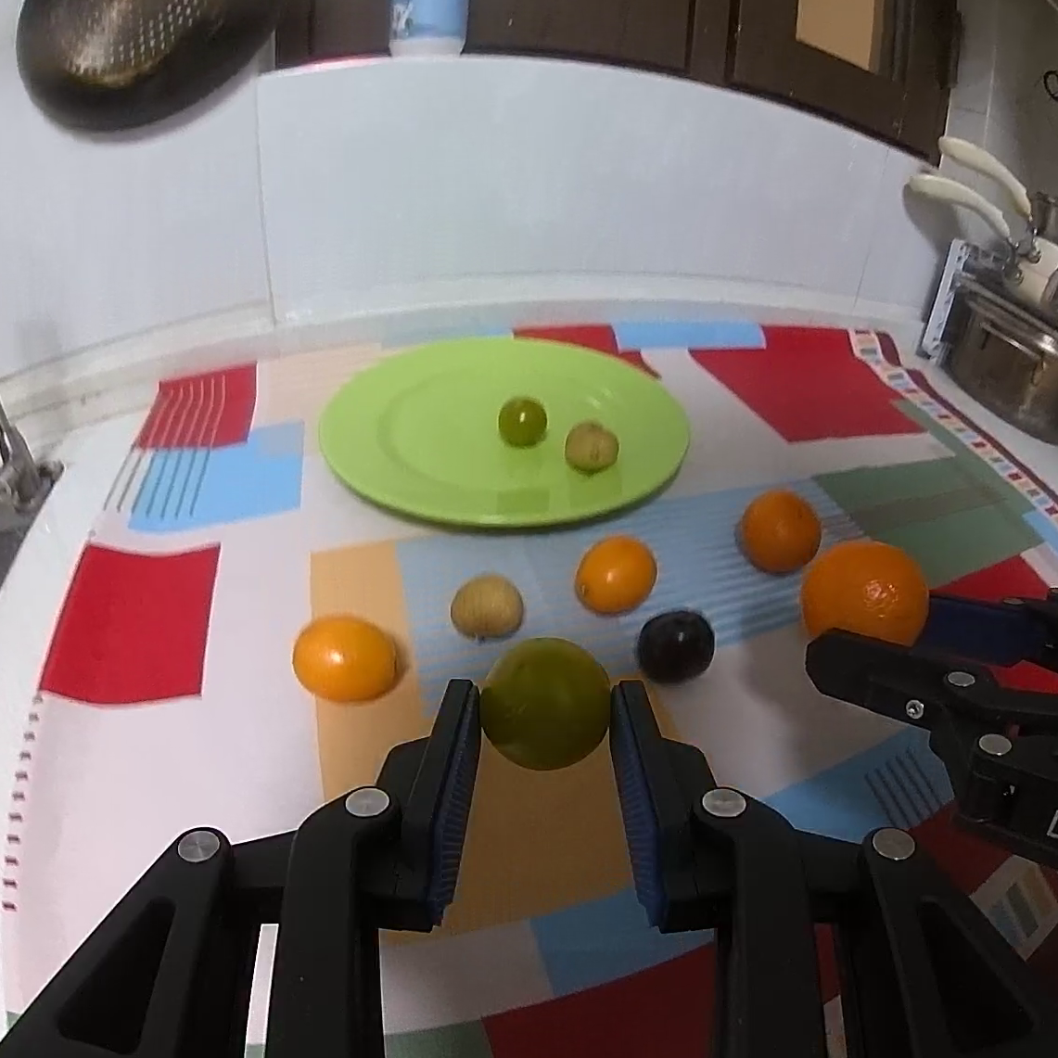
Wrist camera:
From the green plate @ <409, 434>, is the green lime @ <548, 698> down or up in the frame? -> down
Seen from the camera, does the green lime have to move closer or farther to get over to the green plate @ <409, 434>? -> farther
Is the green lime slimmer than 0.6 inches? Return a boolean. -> false
